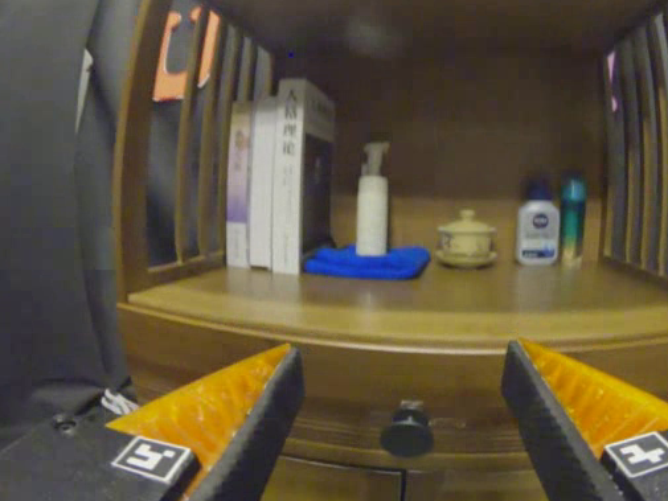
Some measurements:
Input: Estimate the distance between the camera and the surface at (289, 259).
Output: About 57.0 centimetres.
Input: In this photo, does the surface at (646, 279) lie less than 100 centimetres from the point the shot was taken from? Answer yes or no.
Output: yes
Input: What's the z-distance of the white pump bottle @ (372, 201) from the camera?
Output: Somewhere near 61.3 centimetres.
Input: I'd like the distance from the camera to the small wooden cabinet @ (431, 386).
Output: 28.5 centimetres.
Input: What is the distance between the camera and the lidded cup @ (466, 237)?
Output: Depth: 56.9 centimetres.
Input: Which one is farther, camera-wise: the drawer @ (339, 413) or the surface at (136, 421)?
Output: Looks like the drawer @ (339, 413).
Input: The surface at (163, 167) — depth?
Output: It's about 126.6 centimetres away.
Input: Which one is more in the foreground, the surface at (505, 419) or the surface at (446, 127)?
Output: That's the surface at (505, 419).
